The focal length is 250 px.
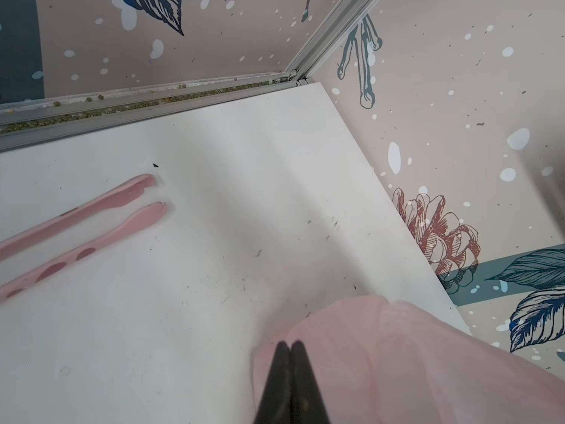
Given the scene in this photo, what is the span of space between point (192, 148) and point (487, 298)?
2.208ft

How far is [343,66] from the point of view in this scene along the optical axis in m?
0.535

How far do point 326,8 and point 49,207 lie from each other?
0.499 metres

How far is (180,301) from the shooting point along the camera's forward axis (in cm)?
24.4

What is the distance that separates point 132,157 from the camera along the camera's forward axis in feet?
0.861

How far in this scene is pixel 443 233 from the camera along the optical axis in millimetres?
562

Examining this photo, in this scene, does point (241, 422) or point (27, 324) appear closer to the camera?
point (27, 324)

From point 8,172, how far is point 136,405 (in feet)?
0.639

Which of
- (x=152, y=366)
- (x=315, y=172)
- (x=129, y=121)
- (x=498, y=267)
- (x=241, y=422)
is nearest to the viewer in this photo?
(x=152, y=366)

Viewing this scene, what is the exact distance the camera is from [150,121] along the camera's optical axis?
11.31 inches

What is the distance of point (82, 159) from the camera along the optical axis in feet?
0.769

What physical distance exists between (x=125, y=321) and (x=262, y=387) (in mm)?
141

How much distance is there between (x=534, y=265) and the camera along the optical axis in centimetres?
49.3

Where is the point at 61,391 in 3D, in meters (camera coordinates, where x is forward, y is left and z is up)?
(0.181, 0.151, -0.115)

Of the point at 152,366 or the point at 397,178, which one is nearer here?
the point at 152,366

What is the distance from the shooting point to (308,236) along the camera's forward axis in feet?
1.236

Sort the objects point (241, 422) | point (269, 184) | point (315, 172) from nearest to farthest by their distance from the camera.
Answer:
point (241, 422) < point (269, 184) < point (315, 172)

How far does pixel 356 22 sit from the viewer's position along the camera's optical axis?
1.600 feet

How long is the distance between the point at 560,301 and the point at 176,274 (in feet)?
2.299

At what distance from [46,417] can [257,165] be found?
293mm

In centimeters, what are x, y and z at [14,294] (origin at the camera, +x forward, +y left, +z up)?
(17.2, 17.5, -5.0)

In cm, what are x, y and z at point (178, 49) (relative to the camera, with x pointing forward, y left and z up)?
(33.1, 13.5, 19.7)

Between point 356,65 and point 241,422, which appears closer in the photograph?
point 241,422
